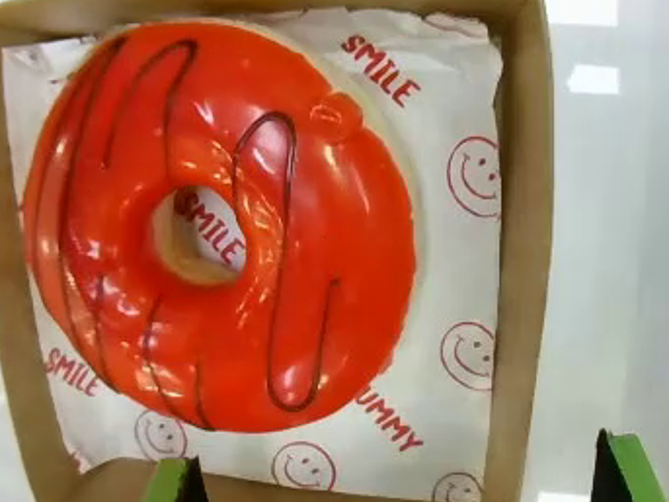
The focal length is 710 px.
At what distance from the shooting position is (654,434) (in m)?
0.157

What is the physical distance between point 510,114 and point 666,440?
8.8 centimetres

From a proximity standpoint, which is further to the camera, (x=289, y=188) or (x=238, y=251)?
(x=238, y=251)

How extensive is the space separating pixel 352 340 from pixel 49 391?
0.097 meters

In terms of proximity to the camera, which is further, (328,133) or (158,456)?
(158,456)

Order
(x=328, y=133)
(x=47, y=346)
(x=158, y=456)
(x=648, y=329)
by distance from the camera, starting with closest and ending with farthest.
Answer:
(x=328, y=133)
(x=648, y=329)
(x=47, y=346)
(x=158, y=456)

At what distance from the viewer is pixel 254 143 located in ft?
0.435

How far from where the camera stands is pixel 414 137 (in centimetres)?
15.5

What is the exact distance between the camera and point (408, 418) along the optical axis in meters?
0.178

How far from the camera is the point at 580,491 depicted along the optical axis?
16.8 cm

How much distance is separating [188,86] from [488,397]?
0.335 feet

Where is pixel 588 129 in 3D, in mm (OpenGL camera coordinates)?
(55, 26, -146)

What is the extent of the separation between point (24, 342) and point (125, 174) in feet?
0.222

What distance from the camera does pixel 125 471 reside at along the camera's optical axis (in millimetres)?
199

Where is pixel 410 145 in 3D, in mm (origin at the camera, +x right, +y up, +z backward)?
(17, 23, -155)

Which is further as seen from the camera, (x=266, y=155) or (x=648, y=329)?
(x=648, y=329)

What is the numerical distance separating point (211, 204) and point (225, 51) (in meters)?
0.041

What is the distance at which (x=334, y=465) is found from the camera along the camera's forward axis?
0.188 m

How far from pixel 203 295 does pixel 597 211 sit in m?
0.089

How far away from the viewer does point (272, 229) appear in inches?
5.39

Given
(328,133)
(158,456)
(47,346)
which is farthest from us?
(158,456)

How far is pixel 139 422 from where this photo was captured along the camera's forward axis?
0.201 metres

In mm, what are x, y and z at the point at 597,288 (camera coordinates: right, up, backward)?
(60, -9, -155)
